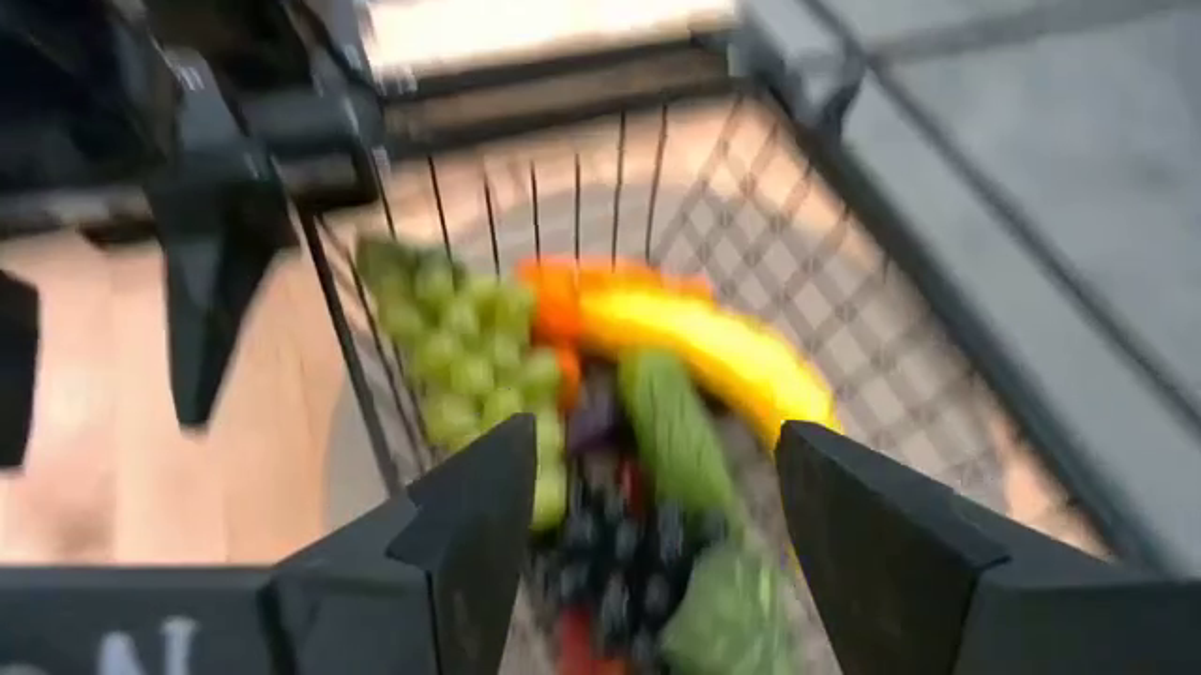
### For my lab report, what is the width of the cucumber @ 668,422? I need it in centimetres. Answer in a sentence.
The physical width of the cucumber @ 668,422 comes out to 3.5 centimetres.

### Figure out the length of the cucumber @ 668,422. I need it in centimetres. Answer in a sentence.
Along its longest axis, the cucumber @ 668,422 measures 8.2 centimetres.

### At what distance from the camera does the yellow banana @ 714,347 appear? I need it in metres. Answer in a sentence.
Along the camera's viewing axis, the yellow banana @ 714,347 is 0.299 metres out.

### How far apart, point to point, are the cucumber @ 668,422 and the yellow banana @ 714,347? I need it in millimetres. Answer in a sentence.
The estimated distance from the yellow banana @ 714,347 to the cucumber @ 668,422 is 49 millimetres.

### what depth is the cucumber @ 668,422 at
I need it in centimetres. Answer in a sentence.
The depth of the cucumber @ 668,422 is 27.3 centimetres.

